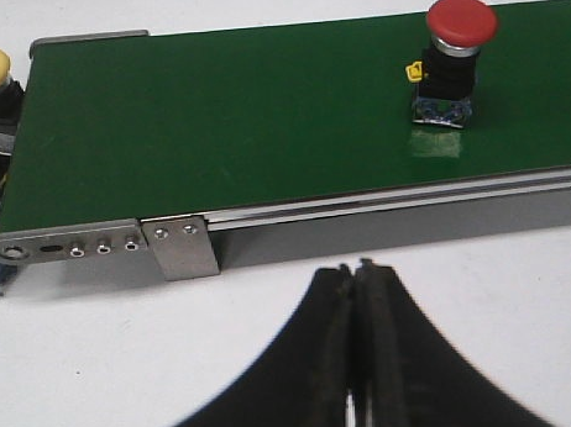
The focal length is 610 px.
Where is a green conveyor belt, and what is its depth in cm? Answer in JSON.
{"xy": [221, 120], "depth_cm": 37.9}
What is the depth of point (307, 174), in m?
0.355
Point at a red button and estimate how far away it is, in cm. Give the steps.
Position in the image: (460, 21)
Opposite edges: (429, 10), (495, 32)
Size in pixels = sqrt((495 - 429)^2 + (32 - 10)^2) = 70 px
True size: about 3.8 cm
Depth = focal length * true size / size in pixels = 610 * 3.8 / 70 = 33.1 cm
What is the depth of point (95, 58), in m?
0.409
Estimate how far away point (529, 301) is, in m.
0.388
